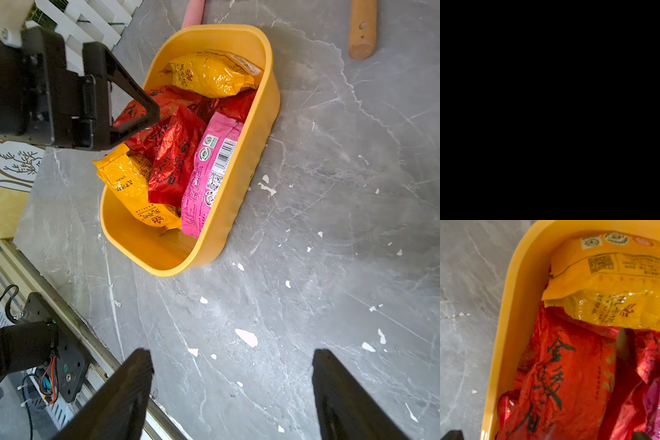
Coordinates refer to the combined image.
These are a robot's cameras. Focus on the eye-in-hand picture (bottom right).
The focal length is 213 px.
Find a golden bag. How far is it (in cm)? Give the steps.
Position in the image: (631, 286)
Endpoints: (640, 329), (656, 241)
Size in the image = √((656 - 640)² + (329 - 241)²) = 89 px
Actual size ≈ 5.0 cm
Distance = focal length · actual size / size in the image = 213 · 5.0 / 89 = 12.0 cm
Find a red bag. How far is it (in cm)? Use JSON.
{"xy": [552, 402], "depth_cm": 10.3}
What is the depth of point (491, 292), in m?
0.184
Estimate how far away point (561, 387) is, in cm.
10.6
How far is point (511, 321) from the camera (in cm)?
12.2
